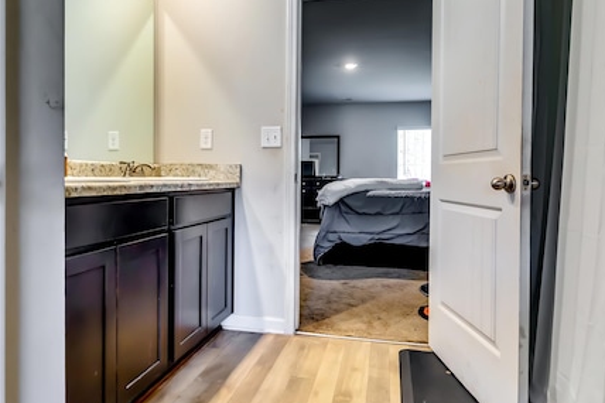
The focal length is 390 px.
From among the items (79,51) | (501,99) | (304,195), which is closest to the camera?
(501,99)

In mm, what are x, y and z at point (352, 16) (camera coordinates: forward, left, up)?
(3588, -472, 1756)

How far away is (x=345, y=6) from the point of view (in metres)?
3.36

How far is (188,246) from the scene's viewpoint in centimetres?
172

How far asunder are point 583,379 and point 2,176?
151 cm

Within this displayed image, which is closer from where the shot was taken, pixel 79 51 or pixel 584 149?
pixel 584 149

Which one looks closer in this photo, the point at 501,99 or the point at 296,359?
the point at 501,99

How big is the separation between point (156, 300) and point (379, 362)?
1072 mm

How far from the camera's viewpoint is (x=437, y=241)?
1915 millimetres

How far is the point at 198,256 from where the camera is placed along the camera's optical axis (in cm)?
182

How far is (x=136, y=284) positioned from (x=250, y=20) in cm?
155

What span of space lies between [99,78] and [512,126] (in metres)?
1.88

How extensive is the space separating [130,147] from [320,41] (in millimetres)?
2863

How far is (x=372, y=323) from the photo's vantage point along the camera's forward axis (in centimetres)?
236

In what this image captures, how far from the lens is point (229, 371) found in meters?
1.77

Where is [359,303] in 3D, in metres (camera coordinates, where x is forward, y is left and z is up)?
(2.71, -0.39, -0.69)

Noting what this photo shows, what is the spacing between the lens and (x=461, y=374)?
1669mm

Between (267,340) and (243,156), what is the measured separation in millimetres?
1016

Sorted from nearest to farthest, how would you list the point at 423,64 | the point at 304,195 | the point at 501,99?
the point at 501,99
the point at 423,64
the point at 304,195

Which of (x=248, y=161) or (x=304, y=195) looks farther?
(x=304, y=195)

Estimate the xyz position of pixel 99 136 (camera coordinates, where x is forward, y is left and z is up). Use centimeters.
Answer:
(195, 104, 34)

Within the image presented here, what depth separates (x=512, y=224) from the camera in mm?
1324

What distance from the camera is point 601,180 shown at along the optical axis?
1.08 m
